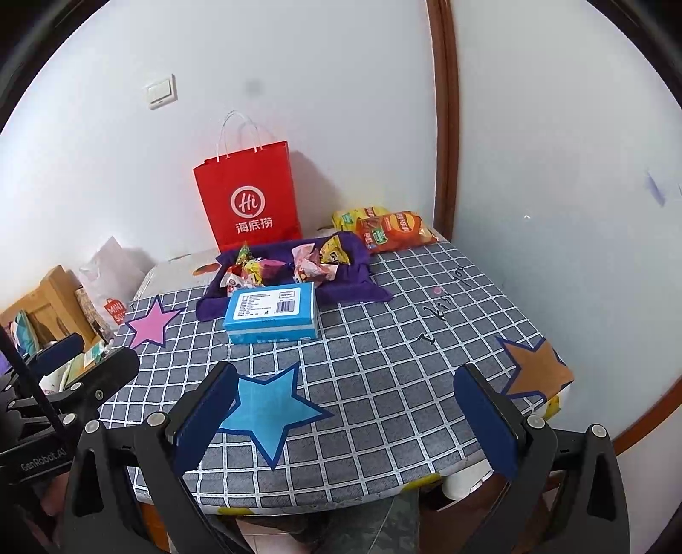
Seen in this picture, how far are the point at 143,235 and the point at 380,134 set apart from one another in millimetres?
795

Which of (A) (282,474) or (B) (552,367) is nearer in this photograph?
(A) (282,474)

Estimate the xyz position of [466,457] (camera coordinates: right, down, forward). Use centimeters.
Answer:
(15.3, 21.3, 25.8)

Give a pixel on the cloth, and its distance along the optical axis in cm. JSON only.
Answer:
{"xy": [361, 289], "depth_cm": 49.0}

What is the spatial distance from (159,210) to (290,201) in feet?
1.40

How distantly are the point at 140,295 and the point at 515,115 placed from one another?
3.491 feet

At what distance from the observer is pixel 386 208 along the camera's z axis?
2.649ft

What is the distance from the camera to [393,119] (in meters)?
0.64

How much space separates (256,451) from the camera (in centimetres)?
28.3

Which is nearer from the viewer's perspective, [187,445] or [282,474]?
[187,445]

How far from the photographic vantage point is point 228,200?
55.8 cm

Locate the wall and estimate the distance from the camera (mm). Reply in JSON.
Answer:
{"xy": [316, 135], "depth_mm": 622}

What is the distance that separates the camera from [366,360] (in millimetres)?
393

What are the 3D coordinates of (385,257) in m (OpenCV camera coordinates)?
(0.092, -0.079, 0.618)

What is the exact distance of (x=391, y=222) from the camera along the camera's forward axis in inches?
25.00

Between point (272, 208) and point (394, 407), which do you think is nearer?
point (394, 407)

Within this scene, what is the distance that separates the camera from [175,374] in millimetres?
378

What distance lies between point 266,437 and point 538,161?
27.92 inches

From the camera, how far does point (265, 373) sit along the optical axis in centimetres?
38.8
